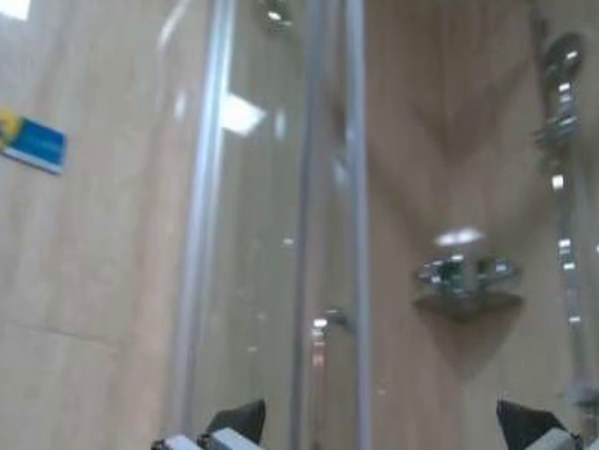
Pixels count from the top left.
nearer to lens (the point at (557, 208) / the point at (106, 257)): the point at (106, 257)
